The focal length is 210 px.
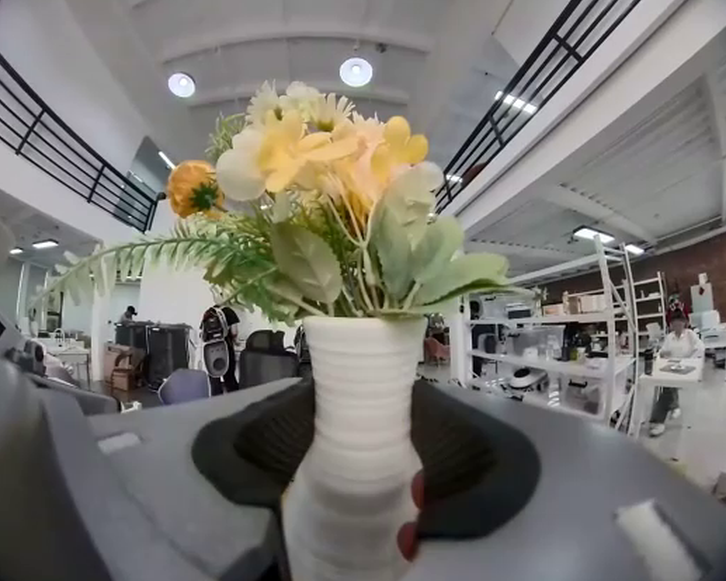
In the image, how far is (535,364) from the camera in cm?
169.1

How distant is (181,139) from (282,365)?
6.855 m

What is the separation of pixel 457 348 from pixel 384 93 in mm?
5808

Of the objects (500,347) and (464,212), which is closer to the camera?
(500,347)

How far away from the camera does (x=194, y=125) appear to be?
3.906 metres

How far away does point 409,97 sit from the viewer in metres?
4.093

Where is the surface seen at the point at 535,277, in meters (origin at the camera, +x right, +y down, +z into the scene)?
(1.666, -0.110, 1.724)

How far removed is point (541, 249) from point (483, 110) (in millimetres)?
3811

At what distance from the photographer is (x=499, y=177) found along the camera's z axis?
6.265ft

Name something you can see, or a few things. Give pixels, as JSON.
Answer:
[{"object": "white ribbed vase", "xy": [350, 456]}]

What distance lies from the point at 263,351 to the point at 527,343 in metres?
2.510

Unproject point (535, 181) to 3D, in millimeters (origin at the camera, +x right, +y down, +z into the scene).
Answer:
(1609, -986, 1507)

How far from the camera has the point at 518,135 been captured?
4.801 feet

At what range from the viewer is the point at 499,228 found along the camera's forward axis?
316.1 cm

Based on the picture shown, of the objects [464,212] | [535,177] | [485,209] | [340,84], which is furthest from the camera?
[340,84]

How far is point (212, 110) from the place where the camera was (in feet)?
11.939

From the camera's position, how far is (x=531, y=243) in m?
3.749

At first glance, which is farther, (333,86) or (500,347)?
(333,86)
